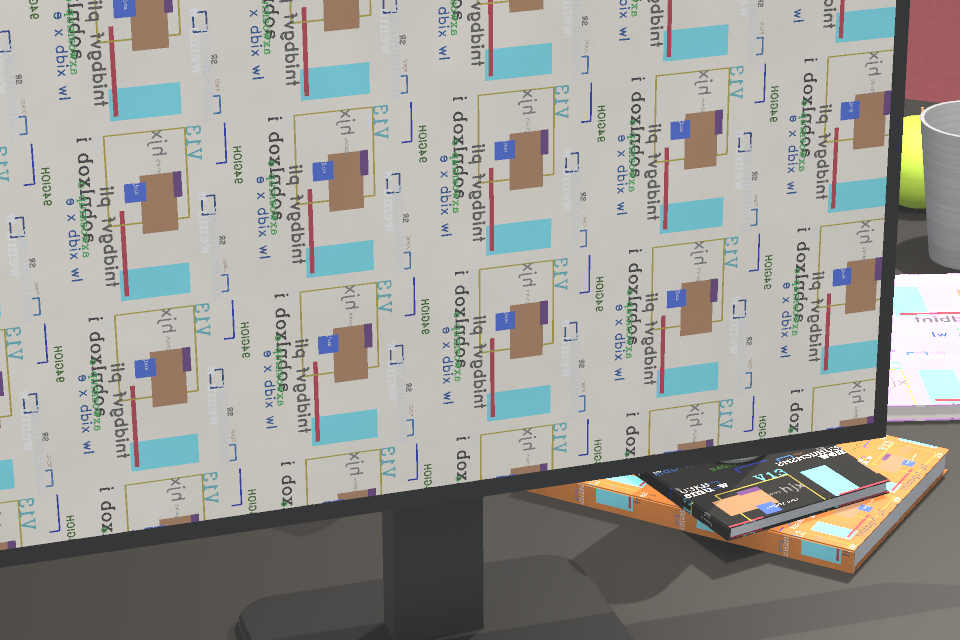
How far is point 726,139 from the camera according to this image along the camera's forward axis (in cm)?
167.0

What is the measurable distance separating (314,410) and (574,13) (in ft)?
0.877

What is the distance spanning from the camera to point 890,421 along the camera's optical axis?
2.040 meters

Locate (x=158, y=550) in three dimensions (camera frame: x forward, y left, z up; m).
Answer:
(1.876, 0.205, -0.147)

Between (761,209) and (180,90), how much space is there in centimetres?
35.3

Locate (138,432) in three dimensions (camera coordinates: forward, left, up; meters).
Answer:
(1.633, 0.190, -0.062)

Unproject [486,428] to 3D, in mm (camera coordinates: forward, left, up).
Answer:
(1698, -4, -63)

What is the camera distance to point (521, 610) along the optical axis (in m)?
1.783

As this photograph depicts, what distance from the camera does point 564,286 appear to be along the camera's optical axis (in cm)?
167.7

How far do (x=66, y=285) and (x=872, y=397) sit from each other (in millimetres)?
498

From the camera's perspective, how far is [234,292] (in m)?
1.617

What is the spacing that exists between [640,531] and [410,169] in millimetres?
380

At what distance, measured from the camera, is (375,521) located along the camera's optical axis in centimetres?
191.0

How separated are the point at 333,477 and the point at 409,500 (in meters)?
0.050

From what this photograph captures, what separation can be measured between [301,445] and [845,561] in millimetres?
382

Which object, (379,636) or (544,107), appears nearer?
(544,107)

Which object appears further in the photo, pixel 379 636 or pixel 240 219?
pixel 379 636

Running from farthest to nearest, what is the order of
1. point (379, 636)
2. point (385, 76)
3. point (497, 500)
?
point (497, 500) > point (379, 636) > point (385, 76)

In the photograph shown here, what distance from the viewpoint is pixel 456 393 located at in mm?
1683

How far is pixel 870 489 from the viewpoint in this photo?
1900mm

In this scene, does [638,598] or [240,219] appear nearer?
[240,219]

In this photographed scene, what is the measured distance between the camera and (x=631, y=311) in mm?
1696

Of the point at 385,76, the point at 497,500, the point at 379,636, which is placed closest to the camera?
the point at 385,76
